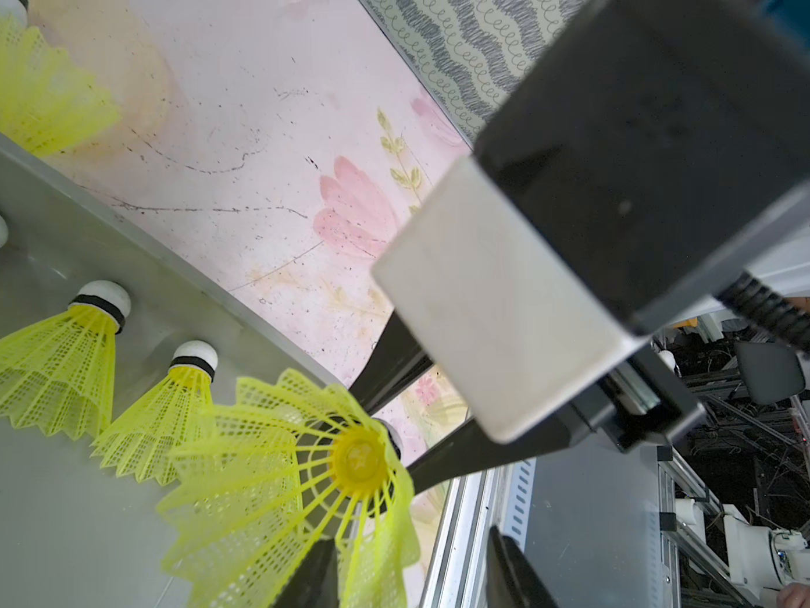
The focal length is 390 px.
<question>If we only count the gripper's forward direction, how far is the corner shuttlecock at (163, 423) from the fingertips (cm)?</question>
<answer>9.9 cm</answer>
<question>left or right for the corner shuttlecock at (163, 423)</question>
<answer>Left</answer>
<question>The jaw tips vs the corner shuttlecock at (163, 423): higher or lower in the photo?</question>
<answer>Lower</answer>
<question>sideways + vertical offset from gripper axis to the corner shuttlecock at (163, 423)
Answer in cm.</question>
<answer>Left: 12.8 cm, then down: 3.8 cm</answer>
